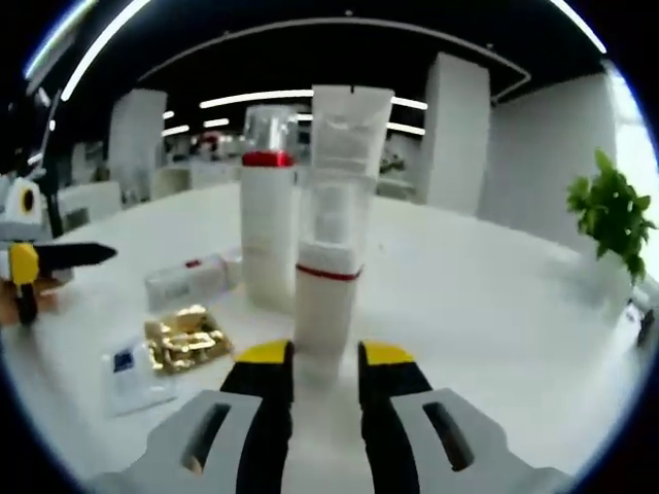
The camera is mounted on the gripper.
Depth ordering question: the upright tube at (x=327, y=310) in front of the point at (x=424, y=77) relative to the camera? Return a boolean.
True
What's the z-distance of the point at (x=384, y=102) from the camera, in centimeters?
12.9 centimeters.
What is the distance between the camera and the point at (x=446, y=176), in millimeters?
2219 millimeters.
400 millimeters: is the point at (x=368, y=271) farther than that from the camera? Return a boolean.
False
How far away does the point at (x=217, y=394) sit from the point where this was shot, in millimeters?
56 millimeters.
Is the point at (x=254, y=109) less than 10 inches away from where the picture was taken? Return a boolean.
True
